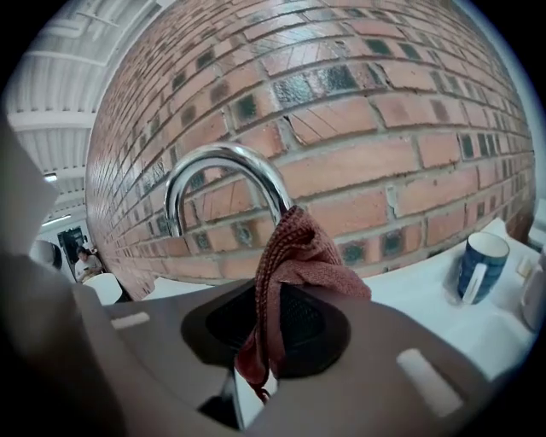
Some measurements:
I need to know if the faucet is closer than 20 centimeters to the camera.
yes

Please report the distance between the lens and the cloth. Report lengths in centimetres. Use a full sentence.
The z-distance from the camera to the cloth is 9.4 centimeters.

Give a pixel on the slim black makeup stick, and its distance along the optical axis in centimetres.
I can't tell, because I don't see any slim black makeup stick.

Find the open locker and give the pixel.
No open locker in view, so I can't say.

